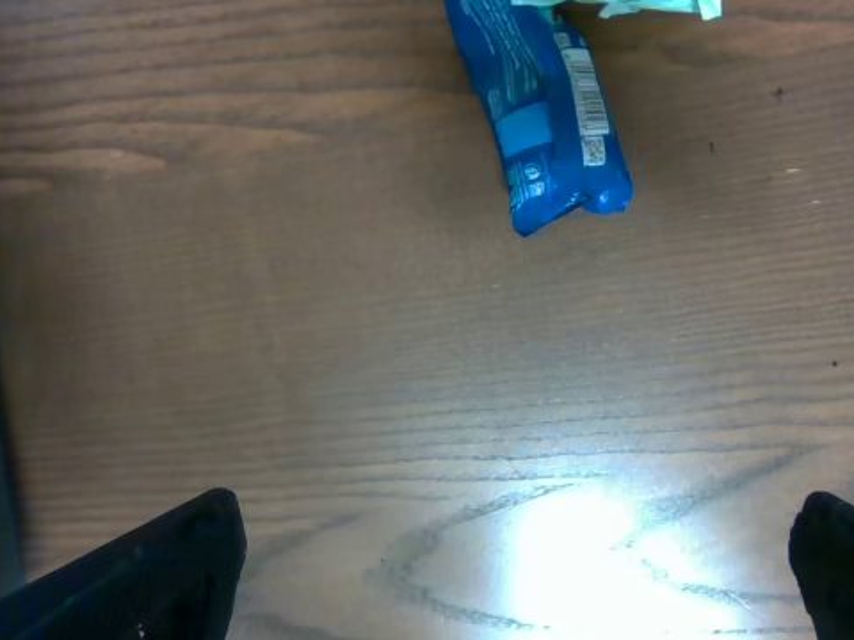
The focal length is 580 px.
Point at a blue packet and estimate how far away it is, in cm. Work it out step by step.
Pixel: (527, 56)
Endpoints: (490, 119), (598, 85)
Size in the image = sqrt((598 - 490)^2 + (119 - 85)^2) = 113 px
True size ≈ 4.6 cm
Depth = focal length * true size / size in the image = 580 * 4.6 / 113 = 23.6 cm
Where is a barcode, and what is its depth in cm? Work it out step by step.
Pixel: (577, 61)
Endpoints: (577, 48), (596, 133)
Size in the image = sqrt((596 - 577)^2 + (133 - 48)^2) = 87 px
True size ≈ 3.5 cm
Depth = focal length * true size / size in the image = 580 * 3.5 / 87 = 23.3 cm
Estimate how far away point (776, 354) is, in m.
0.269
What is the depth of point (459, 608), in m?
0.284
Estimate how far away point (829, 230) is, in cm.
26.4
